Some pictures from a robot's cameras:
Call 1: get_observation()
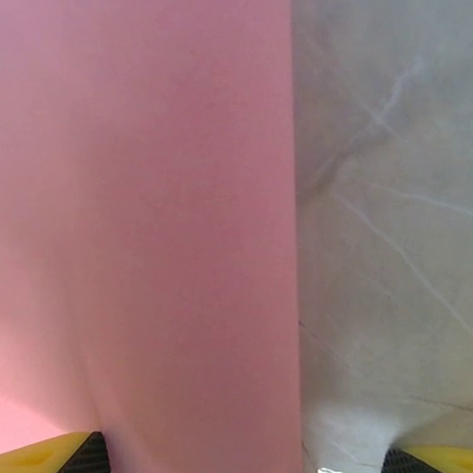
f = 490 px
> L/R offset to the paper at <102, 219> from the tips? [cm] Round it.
left: 2 cm
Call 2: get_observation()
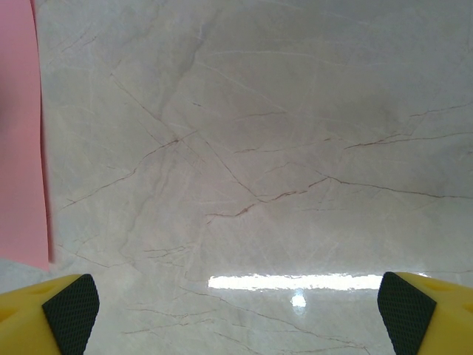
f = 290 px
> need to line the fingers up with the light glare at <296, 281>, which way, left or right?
right
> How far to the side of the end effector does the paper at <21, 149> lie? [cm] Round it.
left: 16 cm
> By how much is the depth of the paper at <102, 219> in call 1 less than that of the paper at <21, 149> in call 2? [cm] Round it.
15 cm
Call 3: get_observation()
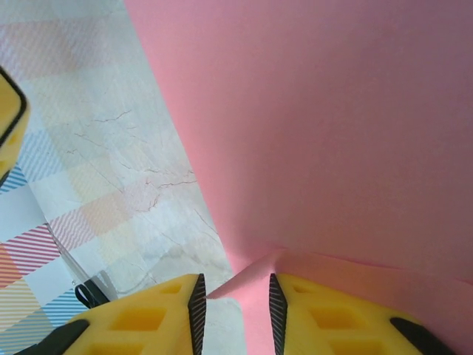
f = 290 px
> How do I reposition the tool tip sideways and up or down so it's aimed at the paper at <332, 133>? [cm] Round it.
right: 2 cm, up: 5 cm
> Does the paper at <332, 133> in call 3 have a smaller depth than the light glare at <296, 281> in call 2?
yes
